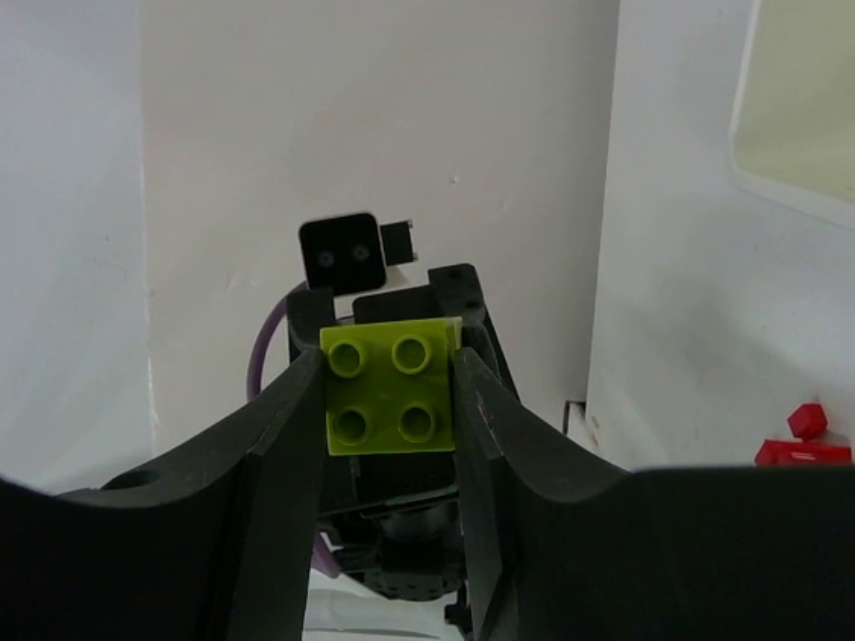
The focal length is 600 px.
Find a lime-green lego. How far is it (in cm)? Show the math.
Position in the image: (388, 387)
Edge pixels: (390, 323), (395, 452)
Apparent span = sqrt((395 - 390)^2 + (452 - 323)^2) = 129 px
True span: about 3.1 cm
Distance from the camera = focal length * true span / apparent span = 600 * 3.1 / 129 = 14.4 cm
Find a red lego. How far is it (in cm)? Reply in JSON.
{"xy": [807, 422], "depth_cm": 26.3}
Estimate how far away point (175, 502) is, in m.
0.06
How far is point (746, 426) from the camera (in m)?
0.33
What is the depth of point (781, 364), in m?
0.30
